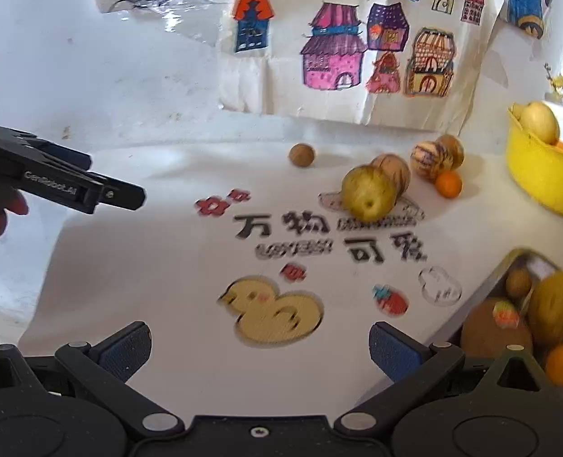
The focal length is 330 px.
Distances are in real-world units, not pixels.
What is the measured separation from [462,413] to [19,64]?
48.0cm

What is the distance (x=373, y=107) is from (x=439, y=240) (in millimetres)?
196

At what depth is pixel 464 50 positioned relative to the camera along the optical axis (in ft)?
1.230

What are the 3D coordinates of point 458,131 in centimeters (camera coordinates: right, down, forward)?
(27.9, -15.3, 46.5)

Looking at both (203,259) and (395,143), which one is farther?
(395,143)

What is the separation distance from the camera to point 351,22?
33.9 cm

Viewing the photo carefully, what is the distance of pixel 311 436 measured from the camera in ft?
0.163

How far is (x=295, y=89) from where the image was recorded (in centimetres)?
38.1

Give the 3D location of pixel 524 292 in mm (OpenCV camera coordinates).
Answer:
(221, 54, 244)

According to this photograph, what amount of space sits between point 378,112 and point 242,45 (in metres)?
0.192

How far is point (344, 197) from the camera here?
0.306 metres

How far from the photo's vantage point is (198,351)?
0.200 meters

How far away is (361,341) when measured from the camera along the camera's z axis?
0.218 metres

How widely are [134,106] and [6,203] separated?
0.733 ft

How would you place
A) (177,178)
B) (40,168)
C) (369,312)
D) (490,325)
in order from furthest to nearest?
(177,178) > (369,312) > (490,325) > (40,168)

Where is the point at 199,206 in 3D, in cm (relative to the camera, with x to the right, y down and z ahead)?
(-7.6, -2.1, 31.2)

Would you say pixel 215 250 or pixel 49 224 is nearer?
pixel 215 250

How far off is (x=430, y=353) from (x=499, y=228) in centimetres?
33.5

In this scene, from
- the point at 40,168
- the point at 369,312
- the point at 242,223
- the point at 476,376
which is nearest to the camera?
the point at 476,376

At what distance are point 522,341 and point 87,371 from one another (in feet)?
0.747

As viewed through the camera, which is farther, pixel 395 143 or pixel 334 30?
pixel 395 143

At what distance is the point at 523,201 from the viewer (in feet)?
1.297

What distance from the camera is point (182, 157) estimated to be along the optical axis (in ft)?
1.230
